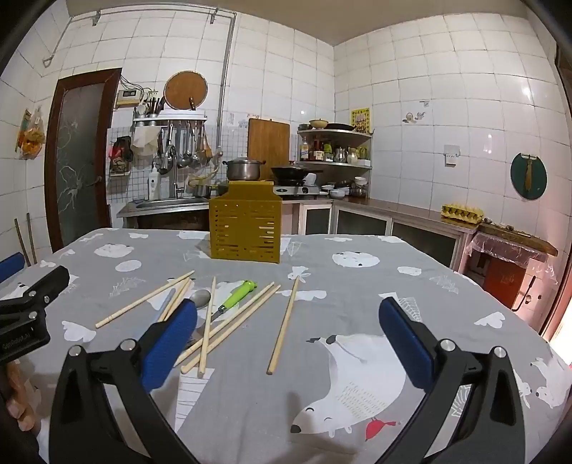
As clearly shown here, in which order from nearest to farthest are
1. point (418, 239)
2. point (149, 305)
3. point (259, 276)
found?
1. point (149, 305)
2. point (259, 276)
3. point (418, 239)

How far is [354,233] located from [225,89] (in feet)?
5.34

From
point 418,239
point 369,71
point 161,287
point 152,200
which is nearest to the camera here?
point 161,287

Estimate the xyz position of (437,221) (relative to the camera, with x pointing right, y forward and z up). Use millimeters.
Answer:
(866, 1055, 76)

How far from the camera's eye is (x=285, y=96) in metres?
1.90

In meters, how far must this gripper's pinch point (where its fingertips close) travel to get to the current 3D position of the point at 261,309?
0.18

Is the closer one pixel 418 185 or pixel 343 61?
pixel 418 185

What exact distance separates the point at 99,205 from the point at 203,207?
3.242 ft

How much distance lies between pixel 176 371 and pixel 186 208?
1095 millimetres

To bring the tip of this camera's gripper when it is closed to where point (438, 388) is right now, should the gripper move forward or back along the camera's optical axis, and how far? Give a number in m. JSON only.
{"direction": "back", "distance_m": 0.089}

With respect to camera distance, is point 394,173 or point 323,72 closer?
point 394,173

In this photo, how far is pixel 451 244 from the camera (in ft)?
3.29

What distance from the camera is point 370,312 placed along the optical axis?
0.946 ft

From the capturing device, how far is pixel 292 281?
0.38 m

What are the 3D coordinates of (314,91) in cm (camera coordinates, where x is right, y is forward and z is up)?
(30.8, 206.7, 158.5)

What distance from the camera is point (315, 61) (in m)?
1.96

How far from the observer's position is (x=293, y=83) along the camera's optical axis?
190.7 cm

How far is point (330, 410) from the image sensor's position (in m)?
0.14

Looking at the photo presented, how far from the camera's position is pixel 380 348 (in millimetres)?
215

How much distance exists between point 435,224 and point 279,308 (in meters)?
1.16

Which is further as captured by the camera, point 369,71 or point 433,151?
point 369,71

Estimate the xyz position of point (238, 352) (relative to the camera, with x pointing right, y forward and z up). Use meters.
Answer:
(-0.052, 0.210, -0.128)

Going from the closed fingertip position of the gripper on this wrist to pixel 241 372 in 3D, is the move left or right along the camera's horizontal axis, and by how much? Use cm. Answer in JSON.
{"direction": "left", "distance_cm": 4.5}

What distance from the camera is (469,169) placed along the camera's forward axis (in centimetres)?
121.1

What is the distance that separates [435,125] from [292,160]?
1.42 m

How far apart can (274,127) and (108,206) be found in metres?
1.62

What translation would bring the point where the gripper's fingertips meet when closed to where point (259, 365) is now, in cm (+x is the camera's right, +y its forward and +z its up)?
(-2.8, 6.5, -9.7)
